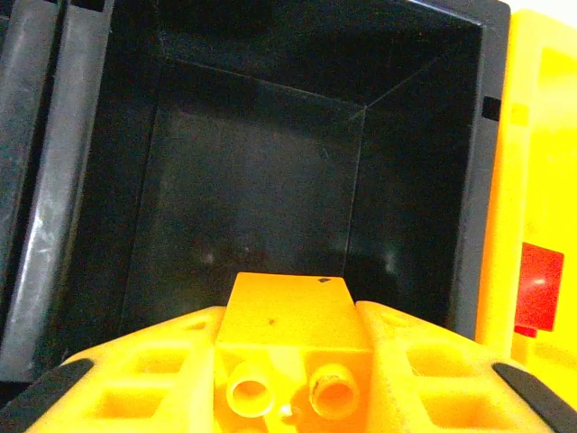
Between pixel (55, 113) and pixel (208, 302), the one that comes first in depth is pixel (55, 113).
In this image, the depth of pixel (413, 66) is roughly 136 millimeters.
Pixel (187, 134) is at a depth of 158 millimeters.
The depth of pixel (447, 111) is 120 millimeters.
Pixel (123, 234) has a depth from the camera of 130 millimeters.
In camera coordinates, pixel (384, 337) has a depth of 73 millimeters.
